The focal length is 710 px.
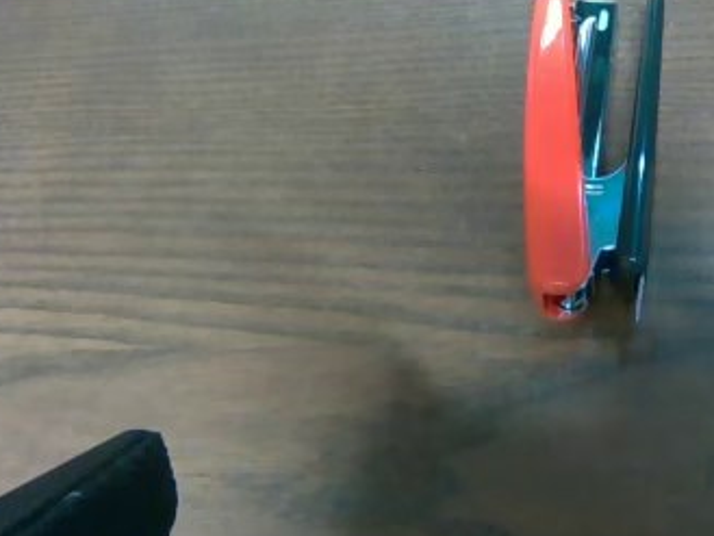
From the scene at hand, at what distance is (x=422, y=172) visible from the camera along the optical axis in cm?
21.1

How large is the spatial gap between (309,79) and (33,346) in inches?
4.55

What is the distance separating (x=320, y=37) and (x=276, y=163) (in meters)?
0.051

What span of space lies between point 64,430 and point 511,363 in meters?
0.124

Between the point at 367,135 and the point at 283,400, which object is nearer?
the point at 283,400

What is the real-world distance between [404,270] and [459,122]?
5.1 centimetres

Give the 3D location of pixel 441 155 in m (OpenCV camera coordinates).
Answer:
(0.026, -0.034, 0.211)

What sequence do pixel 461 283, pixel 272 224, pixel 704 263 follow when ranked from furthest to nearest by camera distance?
pixel 272 224, pixel 461 283, pixel 704 263

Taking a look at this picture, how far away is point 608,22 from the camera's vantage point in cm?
20.2

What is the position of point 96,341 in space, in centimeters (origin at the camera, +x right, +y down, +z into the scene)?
(-7.3, 2.1, 22.2)

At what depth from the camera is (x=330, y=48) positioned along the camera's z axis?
243 mm

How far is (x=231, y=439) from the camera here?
0.640 ft

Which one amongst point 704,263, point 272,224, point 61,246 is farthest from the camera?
point 61,246

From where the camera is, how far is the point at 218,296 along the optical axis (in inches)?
8.46

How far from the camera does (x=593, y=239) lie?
0.166 meters

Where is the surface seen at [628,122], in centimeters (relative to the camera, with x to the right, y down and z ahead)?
(7.9, -4.3, 19.5)

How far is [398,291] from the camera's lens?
7.76 inches

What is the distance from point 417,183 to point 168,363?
0.086m

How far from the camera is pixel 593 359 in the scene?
0.172 meters

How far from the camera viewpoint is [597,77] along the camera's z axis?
0.195m

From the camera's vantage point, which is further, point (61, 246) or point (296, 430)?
point (61, 246)

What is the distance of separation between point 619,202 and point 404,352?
0.224ft

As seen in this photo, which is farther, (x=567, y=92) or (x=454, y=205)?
(x=454, y=205)
